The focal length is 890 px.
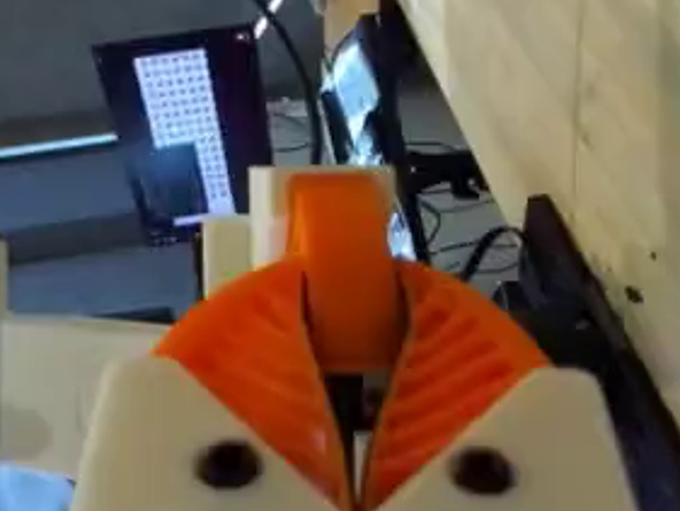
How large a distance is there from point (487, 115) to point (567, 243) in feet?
0.490

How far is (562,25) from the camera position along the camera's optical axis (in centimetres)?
45.0

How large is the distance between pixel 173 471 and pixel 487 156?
504 mm

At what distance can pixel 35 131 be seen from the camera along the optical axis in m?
3.254

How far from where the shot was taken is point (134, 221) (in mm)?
3090

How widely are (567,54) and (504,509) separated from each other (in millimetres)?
366

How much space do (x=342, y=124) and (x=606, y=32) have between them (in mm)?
688

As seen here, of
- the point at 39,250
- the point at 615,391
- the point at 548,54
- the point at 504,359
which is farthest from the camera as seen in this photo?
the point at 39,250

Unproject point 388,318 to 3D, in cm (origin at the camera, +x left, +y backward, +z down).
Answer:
(-0.9, -17.3, 1.2)

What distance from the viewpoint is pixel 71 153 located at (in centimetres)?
328.5

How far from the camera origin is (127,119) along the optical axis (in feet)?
6.771

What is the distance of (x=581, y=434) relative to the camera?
141mm

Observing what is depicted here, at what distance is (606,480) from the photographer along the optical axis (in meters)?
0.134

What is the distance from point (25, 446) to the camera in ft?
1.080

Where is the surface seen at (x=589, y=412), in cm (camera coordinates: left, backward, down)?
(-4.1, -14.6, 2.6)

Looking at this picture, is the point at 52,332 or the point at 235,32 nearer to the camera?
the point at 52,332

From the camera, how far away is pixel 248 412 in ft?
0.513

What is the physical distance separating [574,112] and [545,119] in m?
0.041

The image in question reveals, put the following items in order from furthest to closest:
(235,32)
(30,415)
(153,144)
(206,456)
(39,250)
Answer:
(39,250) > (153,144) > (235,32) > (30,415) > (206,456)

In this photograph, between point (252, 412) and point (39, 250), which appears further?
point (39, 250)

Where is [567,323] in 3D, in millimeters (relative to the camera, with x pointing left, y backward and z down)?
(-116, -456, 35)

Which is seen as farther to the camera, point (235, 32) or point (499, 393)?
point (235, 32)

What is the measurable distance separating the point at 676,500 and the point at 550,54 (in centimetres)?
23.4
